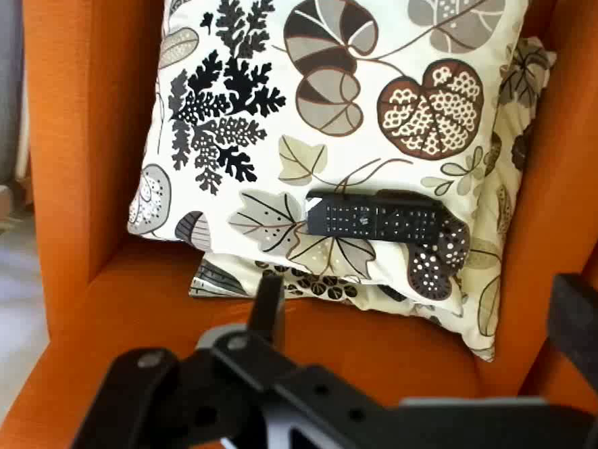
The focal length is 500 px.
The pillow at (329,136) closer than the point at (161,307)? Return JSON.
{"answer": true}

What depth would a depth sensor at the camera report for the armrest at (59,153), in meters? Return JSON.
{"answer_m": 0.630}

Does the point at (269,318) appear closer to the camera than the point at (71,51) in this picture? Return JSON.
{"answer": true}

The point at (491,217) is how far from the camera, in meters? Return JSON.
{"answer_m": 0.616}

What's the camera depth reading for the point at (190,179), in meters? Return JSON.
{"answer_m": 0.610}

